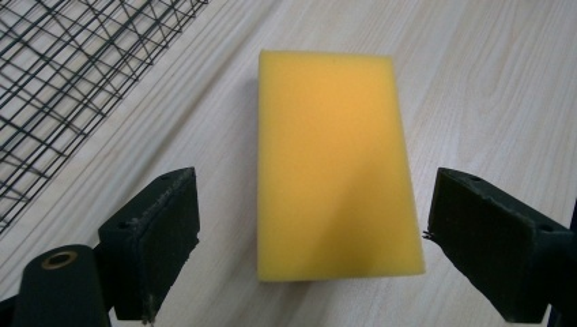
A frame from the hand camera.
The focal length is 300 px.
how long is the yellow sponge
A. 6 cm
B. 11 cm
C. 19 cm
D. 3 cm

B. 11 cm

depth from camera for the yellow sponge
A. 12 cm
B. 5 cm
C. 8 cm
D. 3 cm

A. 12 cm

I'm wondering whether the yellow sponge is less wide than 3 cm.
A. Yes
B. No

B. No

